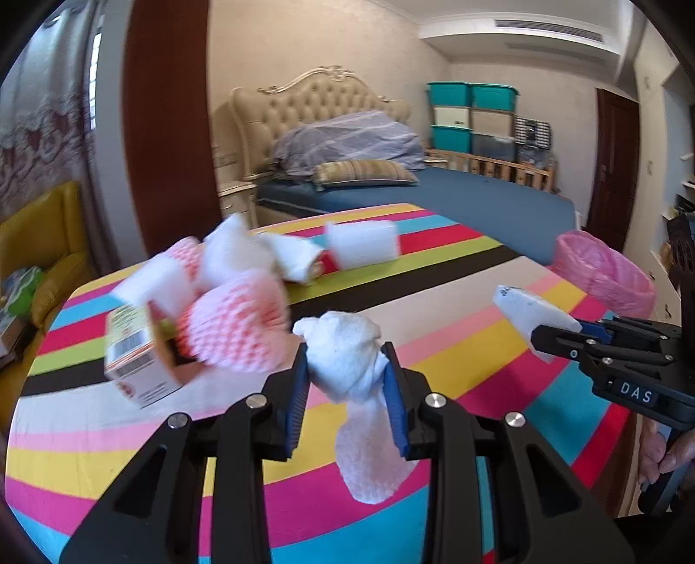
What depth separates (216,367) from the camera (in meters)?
0.203

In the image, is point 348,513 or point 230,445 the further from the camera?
point 348,513

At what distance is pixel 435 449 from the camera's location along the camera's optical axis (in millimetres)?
60

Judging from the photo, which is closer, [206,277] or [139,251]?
[206,277]

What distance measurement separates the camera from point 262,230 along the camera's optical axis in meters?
0.491

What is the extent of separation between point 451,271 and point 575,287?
0.205 m

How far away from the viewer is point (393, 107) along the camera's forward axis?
2.425 metres

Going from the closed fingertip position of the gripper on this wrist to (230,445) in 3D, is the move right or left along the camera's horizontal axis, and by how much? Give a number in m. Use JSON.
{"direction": "left", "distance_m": 0.029}

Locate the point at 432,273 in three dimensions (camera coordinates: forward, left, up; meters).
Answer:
(0.326, -0.108, 0.015)

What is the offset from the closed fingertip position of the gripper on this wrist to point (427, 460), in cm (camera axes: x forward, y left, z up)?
(0.4, -5.1, -7.5)

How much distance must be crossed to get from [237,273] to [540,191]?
2230 mm

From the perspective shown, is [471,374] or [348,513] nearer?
[348,513]

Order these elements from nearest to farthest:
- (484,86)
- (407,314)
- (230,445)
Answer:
(230,445)
(407,314)
(484,86)

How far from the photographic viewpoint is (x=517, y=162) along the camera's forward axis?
7.936ft

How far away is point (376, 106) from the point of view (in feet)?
7.391

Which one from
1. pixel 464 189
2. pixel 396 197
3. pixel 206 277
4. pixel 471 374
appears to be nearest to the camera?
pixel 471 374

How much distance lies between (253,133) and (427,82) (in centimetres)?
266.7

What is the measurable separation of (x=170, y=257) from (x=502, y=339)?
319mm

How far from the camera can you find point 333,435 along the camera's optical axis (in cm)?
15.6

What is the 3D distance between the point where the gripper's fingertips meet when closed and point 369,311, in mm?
138

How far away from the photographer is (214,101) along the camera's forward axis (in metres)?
1.401

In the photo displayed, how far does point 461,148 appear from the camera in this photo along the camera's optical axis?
9.318 feet

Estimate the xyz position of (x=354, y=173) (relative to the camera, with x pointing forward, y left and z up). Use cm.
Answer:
(131.4, -4.0, 58.0)

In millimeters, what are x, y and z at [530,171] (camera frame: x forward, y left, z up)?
(2271, -2051, 1267)

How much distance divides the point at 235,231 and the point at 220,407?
17.0 centimetres

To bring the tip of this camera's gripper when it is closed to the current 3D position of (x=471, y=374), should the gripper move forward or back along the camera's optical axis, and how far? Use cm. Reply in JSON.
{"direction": "forward", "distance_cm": 5.9}

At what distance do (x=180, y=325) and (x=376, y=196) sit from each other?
1119 millimetres
